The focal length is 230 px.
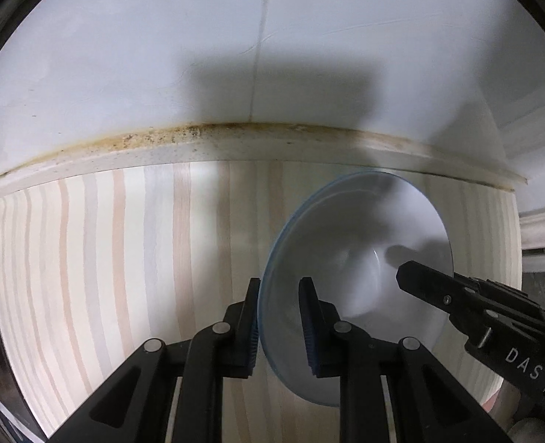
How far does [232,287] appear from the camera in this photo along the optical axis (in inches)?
7.42

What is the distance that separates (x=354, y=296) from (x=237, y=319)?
0.087 meters

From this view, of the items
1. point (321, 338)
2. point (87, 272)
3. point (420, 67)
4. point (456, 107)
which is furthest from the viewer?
point (87, 272)

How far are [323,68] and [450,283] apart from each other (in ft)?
0.483

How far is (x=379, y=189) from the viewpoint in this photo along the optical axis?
0.379ft

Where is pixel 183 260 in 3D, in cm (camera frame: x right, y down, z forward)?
(-7.8, 3.4, 18.6)

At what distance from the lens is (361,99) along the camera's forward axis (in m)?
0.152

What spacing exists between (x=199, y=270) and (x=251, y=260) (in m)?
0.047

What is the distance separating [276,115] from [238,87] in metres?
0.047

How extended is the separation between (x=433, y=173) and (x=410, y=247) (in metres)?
0.196

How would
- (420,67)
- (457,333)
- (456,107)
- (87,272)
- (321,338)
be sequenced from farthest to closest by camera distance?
(457,333), (87,272), (456,107), (420,67), (321,338)

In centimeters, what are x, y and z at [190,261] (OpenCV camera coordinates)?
(-7.1, 3.5, 18.7)

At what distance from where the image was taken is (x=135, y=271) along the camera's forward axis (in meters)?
0.178

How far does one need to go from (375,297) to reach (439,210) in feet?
0.617

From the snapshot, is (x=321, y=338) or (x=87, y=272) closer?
(x=321, y=338)

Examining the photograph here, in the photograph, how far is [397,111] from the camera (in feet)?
0.531

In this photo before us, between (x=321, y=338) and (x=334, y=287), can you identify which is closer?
(x=321, y=338)

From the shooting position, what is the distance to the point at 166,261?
0.184m

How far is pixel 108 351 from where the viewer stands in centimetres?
16.0

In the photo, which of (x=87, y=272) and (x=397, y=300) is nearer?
(x=397, y=300)

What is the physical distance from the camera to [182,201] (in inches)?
7.60

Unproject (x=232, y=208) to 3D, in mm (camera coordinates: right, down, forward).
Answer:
(-35, -12, 198)

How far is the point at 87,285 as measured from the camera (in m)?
0.167
